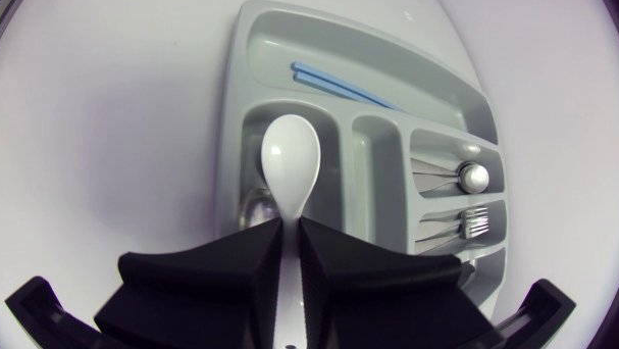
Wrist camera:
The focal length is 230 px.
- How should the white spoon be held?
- Grip it firmly by the handle and keep the bowl end clear of the tray's dividers.
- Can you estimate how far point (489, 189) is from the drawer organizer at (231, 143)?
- 34 cm.
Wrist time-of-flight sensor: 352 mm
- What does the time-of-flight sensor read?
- 352 mm
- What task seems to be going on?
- Sorting cutlery into a tray
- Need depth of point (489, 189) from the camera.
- 26 cm.
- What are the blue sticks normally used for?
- Picking up food
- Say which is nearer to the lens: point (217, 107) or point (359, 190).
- Point (217, 107).
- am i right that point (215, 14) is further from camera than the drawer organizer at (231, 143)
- Yes.
